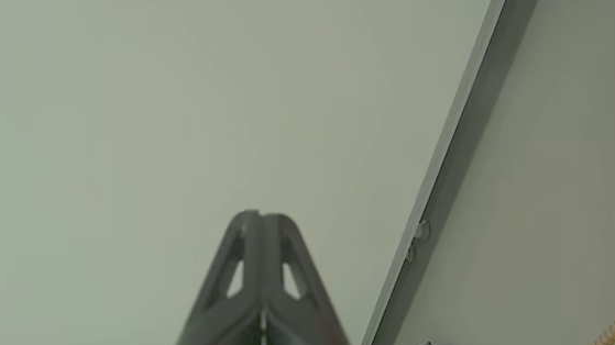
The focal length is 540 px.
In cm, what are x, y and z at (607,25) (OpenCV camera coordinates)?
(34.5, -17.0, 66.4)

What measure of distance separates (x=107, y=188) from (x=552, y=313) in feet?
2.057

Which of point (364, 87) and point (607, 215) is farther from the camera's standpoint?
point (364, 87)

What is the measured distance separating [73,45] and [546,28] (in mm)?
630

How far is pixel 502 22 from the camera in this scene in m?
0.768

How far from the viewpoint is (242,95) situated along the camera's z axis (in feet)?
2.459

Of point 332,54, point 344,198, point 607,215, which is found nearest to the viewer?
point 607,215

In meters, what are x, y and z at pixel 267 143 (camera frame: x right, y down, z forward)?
(-0.059, -0.042, 0.793)

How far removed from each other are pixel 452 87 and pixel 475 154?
148 mm

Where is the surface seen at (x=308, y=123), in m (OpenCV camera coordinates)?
(0.000, -0.070, 0.788)

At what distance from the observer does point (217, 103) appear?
75.0 centimetres

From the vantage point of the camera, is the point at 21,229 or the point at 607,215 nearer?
the point at 607,215

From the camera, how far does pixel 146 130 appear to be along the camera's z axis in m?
0.749

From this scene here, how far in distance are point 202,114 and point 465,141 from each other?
0.433 meters

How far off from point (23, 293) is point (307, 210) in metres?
0.496

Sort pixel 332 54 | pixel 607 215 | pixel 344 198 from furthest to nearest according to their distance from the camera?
pixel 344 198 > pixel 332 54 > pixel 607 215

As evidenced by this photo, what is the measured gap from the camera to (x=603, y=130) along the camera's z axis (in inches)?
25.86

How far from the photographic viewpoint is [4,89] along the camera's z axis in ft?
2.241

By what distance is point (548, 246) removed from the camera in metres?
0.723

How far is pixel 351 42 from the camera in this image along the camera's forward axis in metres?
0.740

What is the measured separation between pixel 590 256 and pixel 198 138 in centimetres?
51.5

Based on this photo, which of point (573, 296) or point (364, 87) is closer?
point (573, 296)

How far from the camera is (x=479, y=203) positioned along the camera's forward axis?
2.866ft
